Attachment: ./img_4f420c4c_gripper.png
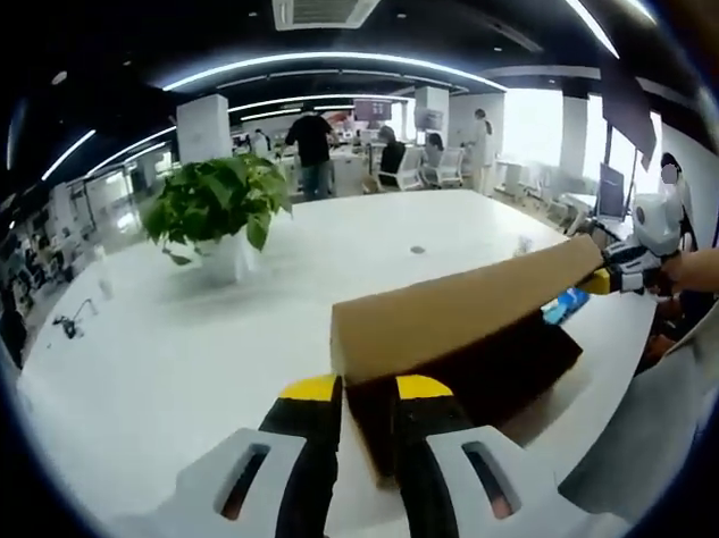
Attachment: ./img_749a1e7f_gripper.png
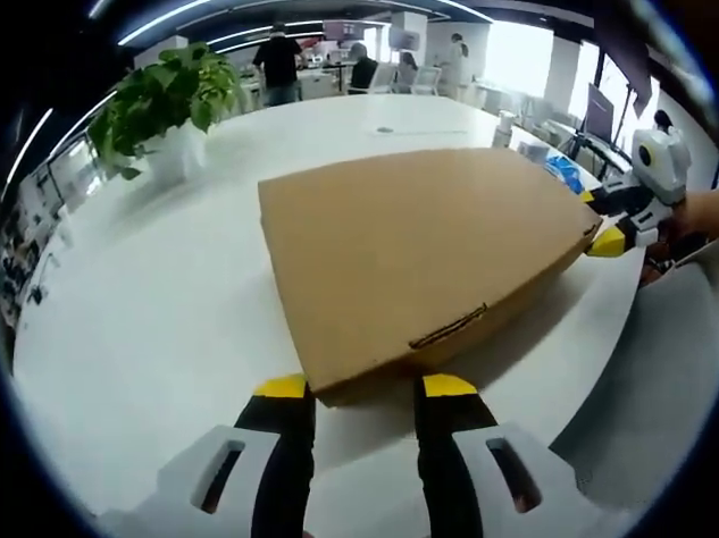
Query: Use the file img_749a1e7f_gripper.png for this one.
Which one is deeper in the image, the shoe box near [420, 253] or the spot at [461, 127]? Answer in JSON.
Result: {"estimate": "spot at [461, 127]"}
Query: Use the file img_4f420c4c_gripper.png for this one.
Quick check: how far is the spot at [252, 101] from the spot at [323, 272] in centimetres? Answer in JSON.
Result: {"estimate_cm": 685.2}
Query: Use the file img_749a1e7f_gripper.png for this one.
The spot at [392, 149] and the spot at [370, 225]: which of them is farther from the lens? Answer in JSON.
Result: {"estimate": "spot at [392, 149]"}
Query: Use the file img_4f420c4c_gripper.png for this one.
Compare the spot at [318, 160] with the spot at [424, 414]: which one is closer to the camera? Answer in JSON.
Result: {"estimate": "spot at [424, 414]"}
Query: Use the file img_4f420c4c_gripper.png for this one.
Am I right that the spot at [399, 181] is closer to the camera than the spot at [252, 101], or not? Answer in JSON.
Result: {"estimate": true}
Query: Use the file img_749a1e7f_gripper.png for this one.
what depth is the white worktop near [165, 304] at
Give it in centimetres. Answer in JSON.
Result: {"estimate_cm": 19.6}
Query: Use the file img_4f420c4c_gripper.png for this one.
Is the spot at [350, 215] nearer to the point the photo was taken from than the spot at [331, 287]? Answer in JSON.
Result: {"estimate": false}
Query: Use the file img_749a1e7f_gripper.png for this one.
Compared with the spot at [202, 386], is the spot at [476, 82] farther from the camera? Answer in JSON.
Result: {"estimate": true}
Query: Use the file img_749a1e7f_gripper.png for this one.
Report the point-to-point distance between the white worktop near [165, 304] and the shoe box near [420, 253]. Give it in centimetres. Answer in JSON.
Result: {"estimate_cm": 26.0}
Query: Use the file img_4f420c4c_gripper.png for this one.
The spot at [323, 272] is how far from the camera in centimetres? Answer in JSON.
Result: {"estimate_cm": 54.5}
